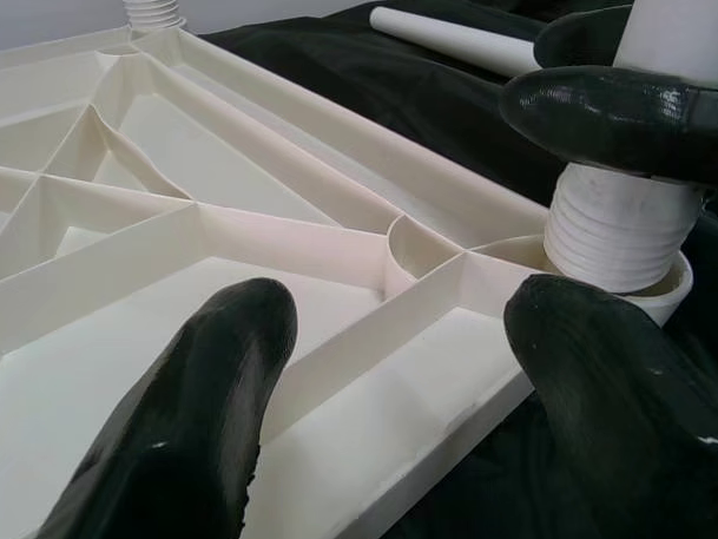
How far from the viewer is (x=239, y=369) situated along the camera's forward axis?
0.235 feet

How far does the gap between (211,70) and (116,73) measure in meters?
0.073

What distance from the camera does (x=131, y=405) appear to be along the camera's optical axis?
0.208 ft

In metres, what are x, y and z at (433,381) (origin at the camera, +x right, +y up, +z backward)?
(0.026, -0.039, -0.167)

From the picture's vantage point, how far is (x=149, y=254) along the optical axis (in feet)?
0.723

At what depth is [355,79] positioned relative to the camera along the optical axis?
38.1 centimetres

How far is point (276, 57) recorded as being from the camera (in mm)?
426

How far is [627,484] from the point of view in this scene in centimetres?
6.4

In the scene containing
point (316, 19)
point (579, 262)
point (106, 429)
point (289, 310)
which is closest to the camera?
point (106, 429)

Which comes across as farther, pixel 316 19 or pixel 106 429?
pixel 316 19

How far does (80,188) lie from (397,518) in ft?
0.717

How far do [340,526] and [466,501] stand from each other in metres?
0.047

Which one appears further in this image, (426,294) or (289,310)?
(426,294)

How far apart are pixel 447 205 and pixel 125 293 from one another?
6.40 inches

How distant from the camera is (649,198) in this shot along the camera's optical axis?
14.9 centimetres

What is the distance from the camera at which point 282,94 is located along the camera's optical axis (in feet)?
1.104

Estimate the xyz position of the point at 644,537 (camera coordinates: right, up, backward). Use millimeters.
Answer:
(38, -35, -62)

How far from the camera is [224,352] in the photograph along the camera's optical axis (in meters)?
0.072

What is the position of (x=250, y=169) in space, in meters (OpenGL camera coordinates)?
(-0.066, 0.061, -0.295)

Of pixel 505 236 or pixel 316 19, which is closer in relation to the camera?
pixel 505 236

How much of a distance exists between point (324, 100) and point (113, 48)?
0.692 ft

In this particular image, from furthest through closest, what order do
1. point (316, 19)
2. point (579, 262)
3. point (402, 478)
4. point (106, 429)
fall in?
point (316, 19), point (579, 262), point (402, 478), point (106, 429)

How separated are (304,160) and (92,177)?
128mm
